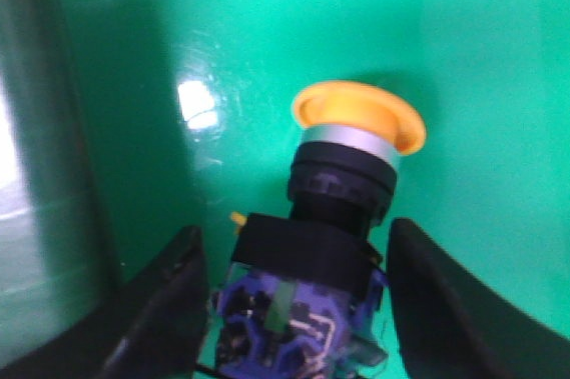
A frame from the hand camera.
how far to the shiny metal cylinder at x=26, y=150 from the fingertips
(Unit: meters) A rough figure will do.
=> 0.06
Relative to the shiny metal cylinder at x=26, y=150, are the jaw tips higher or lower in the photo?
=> lower
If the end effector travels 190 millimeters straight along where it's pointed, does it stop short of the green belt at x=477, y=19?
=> no
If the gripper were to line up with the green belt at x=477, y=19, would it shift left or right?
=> right
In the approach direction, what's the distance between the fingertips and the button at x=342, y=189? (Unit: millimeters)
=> 8
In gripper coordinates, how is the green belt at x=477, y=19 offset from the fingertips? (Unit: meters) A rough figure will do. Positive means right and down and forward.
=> (0.06, -0.05, 0.08)
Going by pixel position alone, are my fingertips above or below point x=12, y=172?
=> below
